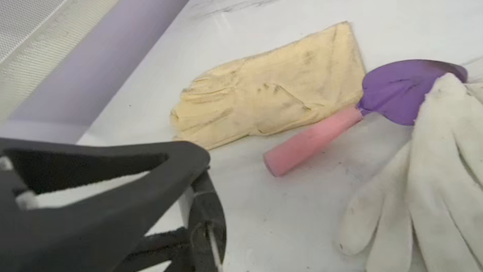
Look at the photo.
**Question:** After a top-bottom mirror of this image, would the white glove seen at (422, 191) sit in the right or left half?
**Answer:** Right.

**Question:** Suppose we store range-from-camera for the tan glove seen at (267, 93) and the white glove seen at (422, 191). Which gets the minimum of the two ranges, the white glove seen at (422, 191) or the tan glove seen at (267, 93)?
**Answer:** The white glove.

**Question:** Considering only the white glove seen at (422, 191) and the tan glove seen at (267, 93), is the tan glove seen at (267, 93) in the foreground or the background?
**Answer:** The background.

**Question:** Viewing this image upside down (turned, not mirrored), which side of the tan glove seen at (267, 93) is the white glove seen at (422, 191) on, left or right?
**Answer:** Left.

